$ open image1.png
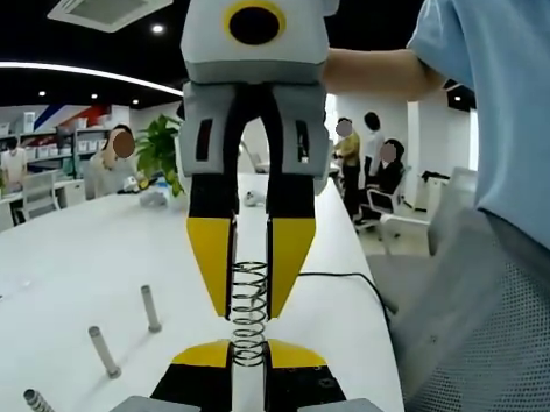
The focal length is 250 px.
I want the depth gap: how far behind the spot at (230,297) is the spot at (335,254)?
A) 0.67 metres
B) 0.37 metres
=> B
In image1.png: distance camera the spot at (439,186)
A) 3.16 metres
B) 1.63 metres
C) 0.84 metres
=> A
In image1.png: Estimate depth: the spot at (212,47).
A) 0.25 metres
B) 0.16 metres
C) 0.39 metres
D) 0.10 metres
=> D
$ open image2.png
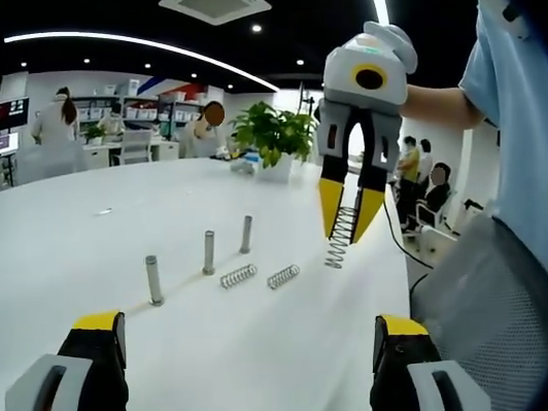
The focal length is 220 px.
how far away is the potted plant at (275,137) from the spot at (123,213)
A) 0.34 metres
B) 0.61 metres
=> B
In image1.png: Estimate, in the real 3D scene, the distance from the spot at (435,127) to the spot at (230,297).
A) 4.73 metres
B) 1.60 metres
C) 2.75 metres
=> A
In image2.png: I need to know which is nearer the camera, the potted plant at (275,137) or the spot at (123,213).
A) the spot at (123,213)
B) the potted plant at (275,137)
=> A
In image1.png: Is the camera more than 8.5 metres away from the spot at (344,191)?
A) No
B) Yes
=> A
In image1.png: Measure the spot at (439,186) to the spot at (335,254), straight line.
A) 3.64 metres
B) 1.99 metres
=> A
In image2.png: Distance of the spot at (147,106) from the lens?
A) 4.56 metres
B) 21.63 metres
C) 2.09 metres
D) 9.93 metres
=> A
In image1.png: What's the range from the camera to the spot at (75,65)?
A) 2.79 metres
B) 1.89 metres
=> A
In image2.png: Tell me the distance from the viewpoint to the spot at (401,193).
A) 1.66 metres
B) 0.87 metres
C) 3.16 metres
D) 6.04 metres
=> C
